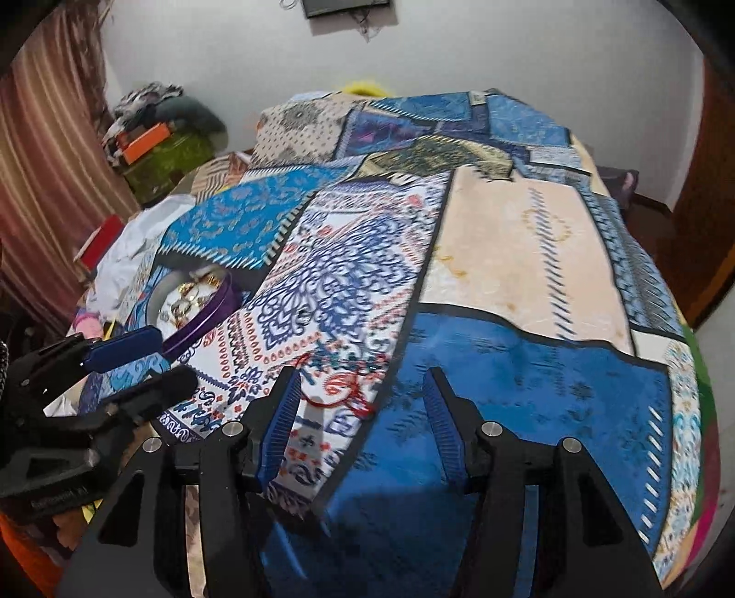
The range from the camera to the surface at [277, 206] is 329 mm.
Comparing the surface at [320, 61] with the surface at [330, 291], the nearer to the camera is the surface at [330, 291].
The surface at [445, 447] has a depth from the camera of 80 mm.
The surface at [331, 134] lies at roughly 543 mm from the camera.
